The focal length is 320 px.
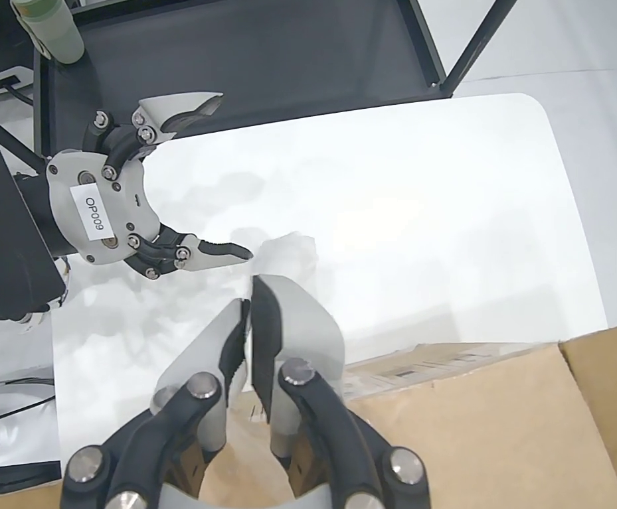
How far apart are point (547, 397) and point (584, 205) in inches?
46.44

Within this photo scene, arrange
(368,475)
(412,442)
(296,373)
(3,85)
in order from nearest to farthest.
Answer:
1. (368,475)
2. (296,373)
3. (412,442)
4. (3,85)

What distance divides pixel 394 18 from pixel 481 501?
802 millimetres

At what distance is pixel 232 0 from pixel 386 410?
84.0 cm

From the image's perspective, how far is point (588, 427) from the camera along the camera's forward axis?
16.7 centimetres

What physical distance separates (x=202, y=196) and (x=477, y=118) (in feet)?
1.10

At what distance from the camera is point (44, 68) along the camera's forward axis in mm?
579

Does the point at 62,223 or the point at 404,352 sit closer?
the point at 62,223

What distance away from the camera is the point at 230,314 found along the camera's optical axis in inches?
4.45

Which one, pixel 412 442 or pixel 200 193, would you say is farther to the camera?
pixel 200 193

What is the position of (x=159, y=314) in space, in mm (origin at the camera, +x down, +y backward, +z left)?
(69, -318, 161)

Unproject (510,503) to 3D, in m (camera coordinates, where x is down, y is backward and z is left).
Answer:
(0.121, -0.152, -0.099)

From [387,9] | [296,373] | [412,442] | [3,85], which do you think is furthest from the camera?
[3,85]

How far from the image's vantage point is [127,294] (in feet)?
1.05

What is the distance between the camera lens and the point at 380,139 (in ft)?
1.28

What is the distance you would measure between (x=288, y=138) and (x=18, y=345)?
3.226 feet

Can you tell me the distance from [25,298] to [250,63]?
660 millimetres

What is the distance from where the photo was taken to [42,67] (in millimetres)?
572

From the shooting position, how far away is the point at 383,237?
36.1cm

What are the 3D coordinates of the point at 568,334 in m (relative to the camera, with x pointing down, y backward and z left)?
(0.085, -0.353, -0.269)

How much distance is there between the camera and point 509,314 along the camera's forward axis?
353 millimetres

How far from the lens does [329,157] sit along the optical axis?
0.38m

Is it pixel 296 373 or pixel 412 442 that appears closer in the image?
pixel 296 373
